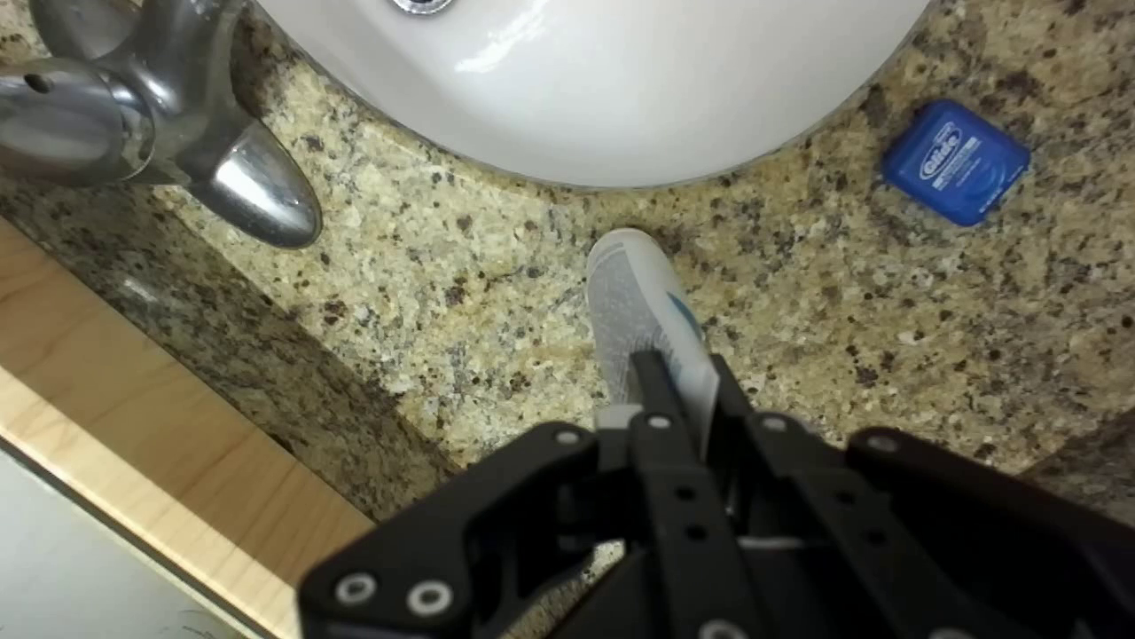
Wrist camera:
Input: right or left: to end up in the horizontal centre of the frame, which way does the blue floss box at x=955, y=162 move?
[A] left
[B] right
Output: [A] left
Input: Is the blue floss box at x=955, y=162 too wide for gripper fingers that max out at 3 cm?
[A] Yes
[B] No
Output: [A] Yes
Input: Without touching the camera, which way should the faucet at x=120, y=109 be moved sideways so that it's centred horizontally in the frame?
[A] right
[B] left
Output: [A] right
